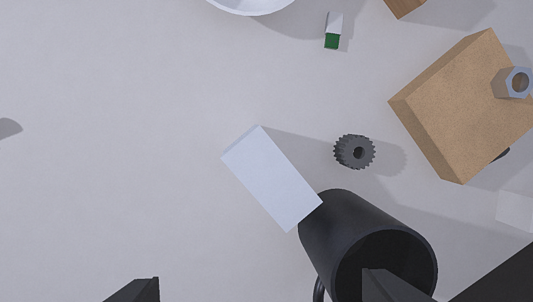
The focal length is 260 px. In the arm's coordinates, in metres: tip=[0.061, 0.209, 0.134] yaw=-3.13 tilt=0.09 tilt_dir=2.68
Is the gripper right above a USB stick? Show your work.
USB stick: pixel (333, 29)
Where the gripper would land: (246, 190)
Gap right in the image ≈ 0.081 m
Gap up in the image ≈ 0.144 m
Image right, in the arm's axes = (cos(yaw), sin(yaw)) = (cos(-3.13), sin(-3.13)) = (-1.000, -0.012)
Image up, in the arm's axes = (-sin(yaw), cos(yaw)) = (0.012, -1.000)
Move = gap right * image right + gap up * image up = 0.081 * (-1.000, -0.012) + 0.144 * (0.012, -1.000) = (-0.079, -0.145) m
Target = tip + move = (0.061, 0.209) + (-0.079, -0.145) = (-0.018, 0.064) m
Length of the move = sqrt((-0.079)^2 + (-0.145)^2) = 0.165 m
Lined up (within 0.02 m)? 0.165 >= 0.02, so no
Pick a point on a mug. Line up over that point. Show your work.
Mug: pixel (370, 251)
Where the gripper would land: (246, 190)
Gap right in the image ≈ 0.114 m
Gap up in the image ≈ -0.060 m
Image right, in the arm's axes = (cos(yaw), sin(yaw)) = (cos(-3.13), sin(-3.13)) = (-1.000, -0.012)
Image up, in the arm's axes = (-sin(yaw), cos(yaw)) = (0.012, -1.000)
Move = gap right * image right + gap up * image up = 0.114 * (-1.000, -0.012) + (-0.060) * (0.012, -1.000) = (-0.115, 0.059) m
Target = tip + move = (0.061, 0.209) + (-0.115, 0.059) = (-0.054, 0.268) m
Length of the move = sqrt((-0.115)^2 + 0.059^2) = 0.129 m
Lined up before moving (within 0.02 m)? 0.129 >= 0.02, so no
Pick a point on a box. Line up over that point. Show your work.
Box: pixel (462, 109)
Where the gripper would land: (246, 190)
Gap right in the image ≈ 0.193 m
Gap up in the image ≈ 0.072 m
Image right, in the arm's axes = (cos(yaw), sin(yaw)) = (cos(-3.13), sin(-3.13)) = (-1.000, -0.012)
Image up, in the arm's axes = (-sin(yaw), cos(yaw)) = (0.012, -1.000)
Move = gap right * image right + gap up * image up = 0.193 * (-1.000, -0.012) + 0.072 * (0.012, -1.000) = (-0.192, -0.074) m
Target = tip + move = (0.061, 0.209) + (-0.192, -0.074) = (-0.131, 0.135) m
Length of the move = sqrt((-0.192)^2 + (-0.074)^2) = 0.206 m
Lined up before moving (within 0.02 m)? 0.206 >= 0.02, so no
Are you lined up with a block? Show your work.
Block: pixel (270, 177)
Where the gripper would land: (246, 190)
Gap right in the image ≈ 0.016 m
Gap up in the image ≈ 0.023 m
Image right, in the arm's axes = (cos(yaw), sin(yaw)) = (cos(-3.13), sin(-3.13)) = (-1.000, -0.012)
Image up, in the arm's axes = (-sin(yaw), cos(yaw)) = (0.012, -1.000)
Move = gap right * image right + gap up * image up = 0.016 * (-1.000, -0.012) + 0.023 * (0.012, -1.000) = (-0.016, -0.023) m
Target = tip + move = (0.061, 0.209) + (-0.016, -0.023) = (0.045, 0.186) m
Length of the move = sqrt((-0.016)^2 + (-0.023)^2) = 0.028 m
Lined up (within 0.02 m)? 0.028 >= 0.02, so no
